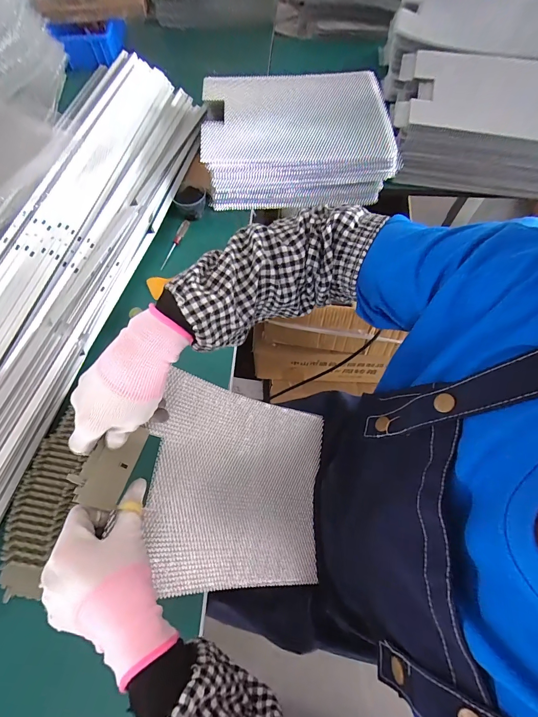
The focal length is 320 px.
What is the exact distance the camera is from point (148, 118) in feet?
2.038

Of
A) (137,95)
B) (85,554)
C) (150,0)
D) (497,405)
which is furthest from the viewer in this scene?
(150,0)

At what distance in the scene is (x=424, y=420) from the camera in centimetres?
27.1

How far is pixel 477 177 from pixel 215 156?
1.569ft

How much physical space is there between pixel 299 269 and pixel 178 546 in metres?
0.344

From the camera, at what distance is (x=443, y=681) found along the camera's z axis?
0.208m

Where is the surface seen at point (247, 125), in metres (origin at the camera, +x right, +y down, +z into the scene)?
(-0.038, -0.407, 0.566)

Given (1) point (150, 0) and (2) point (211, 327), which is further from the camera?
(1) point (150, 0)

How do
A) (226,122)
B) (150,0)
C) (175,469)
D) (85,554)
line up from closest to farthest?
(85,554), (175,469), (226,122), (150,0)

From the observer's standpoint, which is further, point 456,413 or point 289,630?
point 289,630

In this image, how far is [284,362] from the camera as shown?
0.893 meters

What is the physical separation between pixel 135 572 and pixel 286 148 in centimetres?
62.9

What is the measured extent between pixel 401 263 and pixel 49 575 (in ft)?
1.306

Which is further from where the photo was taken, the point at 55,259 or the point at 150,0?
the point at 150,0

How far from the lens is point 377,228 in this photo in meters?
0.310

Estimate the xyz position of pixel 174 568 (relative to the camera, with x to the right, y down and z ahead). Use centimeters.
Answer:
(-10.9, 24.0, 37.2)

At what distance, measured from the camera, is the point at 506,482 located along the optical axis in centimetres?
20.4

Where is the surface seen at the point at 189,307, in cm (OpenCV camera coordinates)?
(-6.6, -4.2, 26.9)

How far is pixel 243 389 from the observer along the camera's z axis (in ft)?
3.783

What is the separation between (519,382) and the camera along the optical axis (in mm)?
213

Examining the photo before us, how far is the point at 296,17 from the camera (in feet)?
4.034

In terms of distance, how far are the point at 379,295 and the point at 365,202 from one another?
44.3 cm

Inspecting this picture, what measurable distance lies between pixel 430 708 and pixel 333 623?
0.925ft
